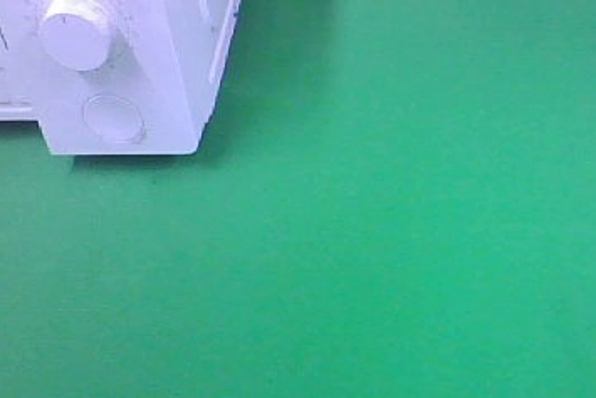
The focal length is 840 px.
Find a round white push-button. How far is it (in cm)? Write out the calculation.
Location: (113, 118)
Opposite edges: (84, 118), (141, 118)
Span in the image = 141 - 84 = 57 px
Actual span ≈ 3.4 cm
Depth = focal length × actual span / span in the image = 840 × 3.4 / 57 = 50.1 cm
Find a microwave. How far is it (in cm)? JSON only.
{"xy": [61, 4], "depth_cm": 43.7}
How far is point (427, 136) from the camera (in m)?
0.553
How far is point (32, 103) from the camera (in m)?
0.493
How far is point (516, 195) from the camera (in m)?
0.515
